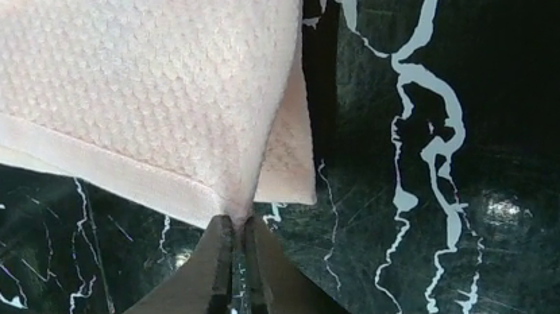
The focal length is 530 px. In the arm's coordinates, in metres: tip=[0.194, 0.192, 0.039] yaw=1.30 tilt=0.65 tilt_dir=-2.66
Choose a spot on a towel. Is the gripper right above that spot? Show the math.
Towel: pixel (70, 4)
Spot straight below the gripper: (250, 220)
Gap right in the picture ≈ -0.072 m
Gap up in the picture ≈ 0.056 m
Picture right, in the arm's axes = (cos(yaw), sin(yaw)) = (cos(1.30), sin(1.30)) = (0.267, 0.964)
Picture up, in the arm's axes = (-sin(yaw), cos(yaw)) = (-0.964, 0.267)
Move = gap right * picture right + gap up * picture up = -0.072 * (0.267, 0.964) + 0.056 * (-0.964, 0.267) = (-0.073, -0.054) m
New position = tip + move = (0.194, 0.192) + (-0.073, -0.054) = (0.121, 0.138) m
Distance to move = sqrt((-0.073)^2 + (-0.054)^2) = 0.091 m
Lined up (within 0.02 m)? 0.091 >= 0.02, so no
